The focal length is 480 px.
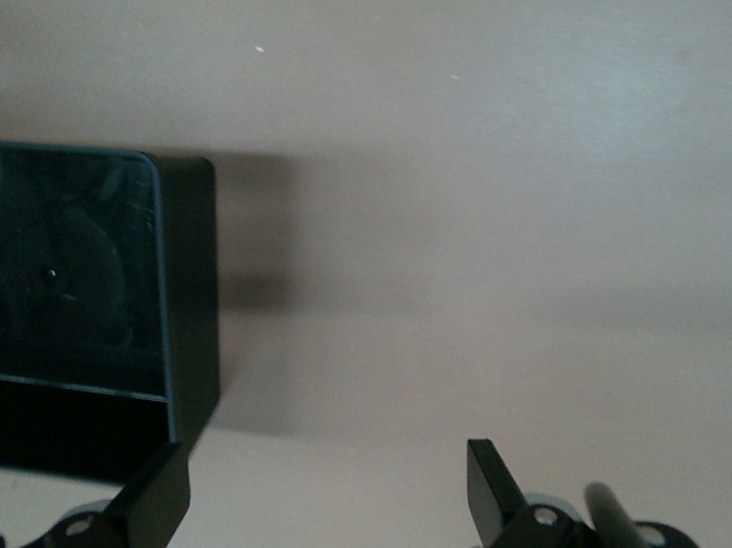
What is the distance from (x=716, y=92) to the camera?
1.051 feet

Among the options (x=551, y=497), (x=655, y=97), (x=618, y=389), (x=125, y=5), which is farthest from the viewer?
(x=551, y=497)

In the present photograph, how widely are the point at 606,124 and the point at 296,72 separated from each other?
226 mm

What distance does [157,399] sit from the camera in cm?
43.5

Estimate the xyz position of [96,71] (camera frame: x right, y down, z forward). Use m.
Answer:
(-0.213, -0.160, 0.367)

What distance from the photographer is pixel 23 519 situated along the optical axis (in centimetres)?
50.8

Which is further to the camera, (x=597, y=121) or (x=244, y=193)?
(x=244, y=193)

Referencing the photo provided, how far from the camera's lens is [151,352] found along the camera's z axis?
0.425 metres

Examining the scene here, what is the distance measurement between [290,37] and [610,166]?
250mm

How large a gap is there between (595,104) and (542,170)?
0.182 ft

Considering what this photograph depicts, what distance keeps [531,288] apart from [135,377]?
359 mm

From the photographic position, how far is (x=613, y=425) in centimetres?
39.5

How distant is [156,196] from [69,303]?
0.719ft

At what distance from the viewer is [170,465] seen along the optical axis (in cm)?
13.4

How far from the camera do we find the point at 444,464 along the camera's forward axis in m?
0.427

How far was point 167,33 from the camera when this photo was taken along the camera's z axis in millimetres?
353

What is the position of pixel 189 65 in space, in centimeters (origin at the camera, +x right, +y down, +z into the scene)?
(-13.5, -15.9, 35.8)

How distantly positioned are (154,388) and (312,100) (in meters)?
0.292

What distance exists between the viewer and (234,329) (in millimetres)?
415

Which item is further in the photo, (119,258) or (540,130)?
(119,258)

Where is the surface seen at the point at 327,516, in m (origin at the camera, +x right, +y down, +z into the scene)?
(-0.038, 0.238, 0.460)

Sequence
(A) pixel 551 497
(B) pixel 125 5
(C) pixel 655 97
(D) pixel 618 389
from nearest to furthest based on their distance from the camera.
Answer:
1. (C) pixel 655 97
2. (B) pixel 125 5
3. (D) pixel 618 389
4. (A) pixel 551 497
